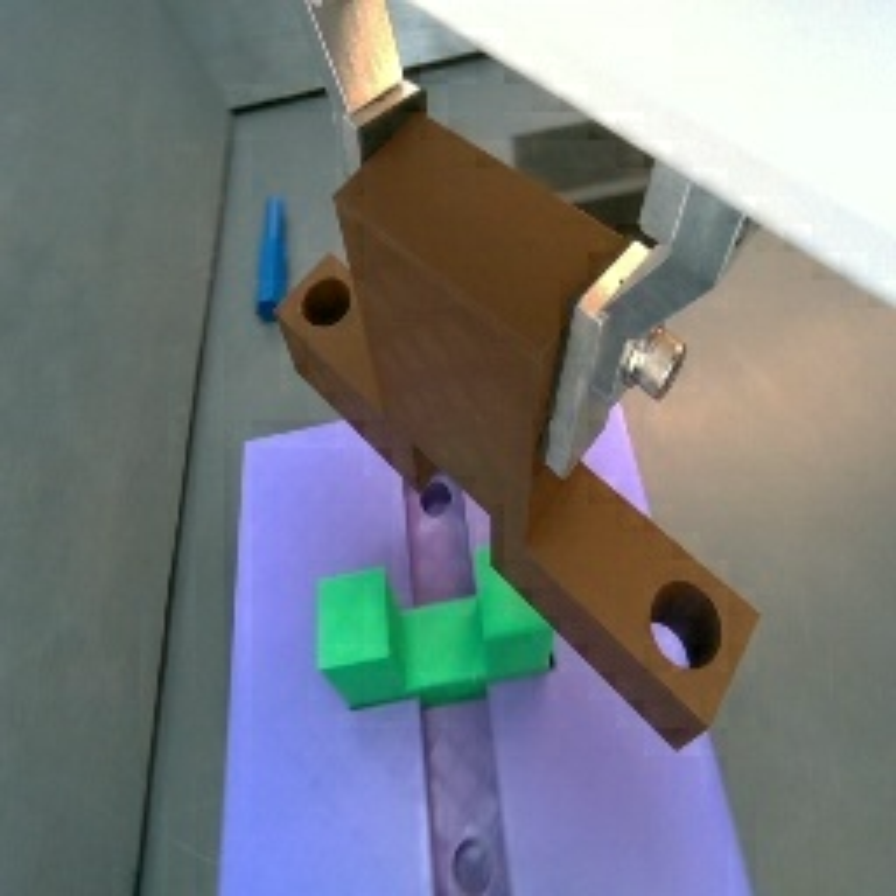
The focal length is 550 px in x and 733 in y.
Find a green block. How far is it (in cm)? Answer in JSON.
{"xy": [358, 628], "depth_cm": 23.3}
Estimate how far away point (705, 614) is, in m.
0.18
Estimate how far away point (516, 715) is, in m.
0.26
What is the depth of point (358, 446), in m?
0.33
